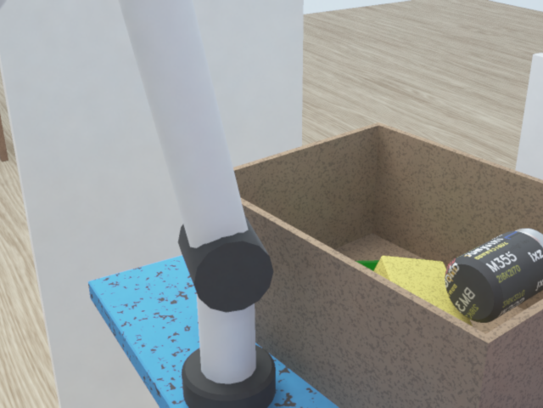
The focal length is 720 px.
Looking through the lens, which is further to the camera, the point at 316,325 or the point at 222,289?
the point at 316,325

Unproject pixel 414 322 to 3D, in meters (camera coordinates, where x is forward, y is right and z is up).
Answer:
(0.609, 0.120, -0.099)

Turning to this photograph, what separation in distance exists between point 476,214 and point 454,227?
0.043m

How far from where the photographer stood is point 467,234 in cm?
91.9

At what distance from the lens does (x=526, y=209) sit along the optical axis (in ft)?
2.754

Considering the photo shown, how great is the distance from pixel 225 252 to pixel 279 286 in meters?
0.139

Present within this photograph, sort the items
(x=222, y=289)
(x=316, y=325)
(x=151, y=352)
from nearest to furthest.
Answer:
(x=222, y=289), (x=316, y=325), (x=151, y=352)

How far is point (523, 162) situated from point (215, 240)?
0.847 metres

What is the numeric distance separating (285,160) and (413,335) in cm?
34.6

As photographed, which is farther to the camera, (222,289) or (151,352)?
(151,352)

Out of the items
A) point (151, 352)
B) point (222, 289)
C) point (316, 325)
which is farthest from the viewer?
point (151, 352)

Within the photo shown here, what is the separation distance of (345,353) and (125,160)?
69.5cm

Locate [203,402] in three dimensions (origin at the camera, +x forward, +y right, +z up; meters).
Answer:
(0.706, -0.067, -0.194)

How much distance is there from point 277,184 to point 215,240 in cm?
27.5

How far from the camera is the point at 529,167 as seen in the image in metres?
1.302

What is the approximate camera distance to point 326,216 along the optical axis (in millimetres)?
984

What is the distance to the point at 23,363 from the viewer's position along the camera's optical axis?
6.266 feet

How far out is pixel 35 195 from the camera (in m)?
1.209

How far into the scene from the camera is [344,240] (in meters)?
1.026

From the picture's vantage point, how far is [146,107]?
1251 mm

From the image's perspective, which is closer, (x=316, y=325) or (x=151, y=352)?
(x=316, y=325)

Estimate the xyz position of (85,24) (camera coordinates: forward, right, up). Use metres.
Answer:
(1.144, -0.296, 0.285)

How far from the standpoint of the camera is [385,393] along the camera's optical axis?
2.187ft
